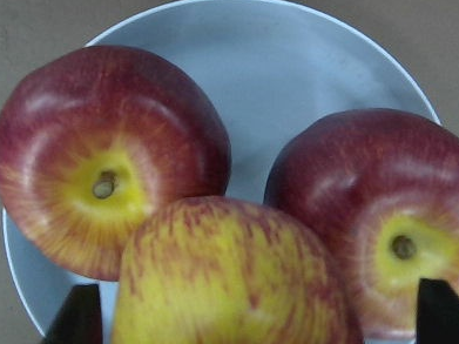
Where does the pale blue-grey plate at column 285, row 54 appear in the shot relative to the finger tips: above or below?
above
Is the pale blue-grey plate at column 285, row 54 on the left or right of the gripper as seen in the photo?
right
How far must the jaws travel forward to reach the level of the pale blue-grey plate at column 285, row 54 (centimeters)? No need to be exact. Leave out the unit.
7
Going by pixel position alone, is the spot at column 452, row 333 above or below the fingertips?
below
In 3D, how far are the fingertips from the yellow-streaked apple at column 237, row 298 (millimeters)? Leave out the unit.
49
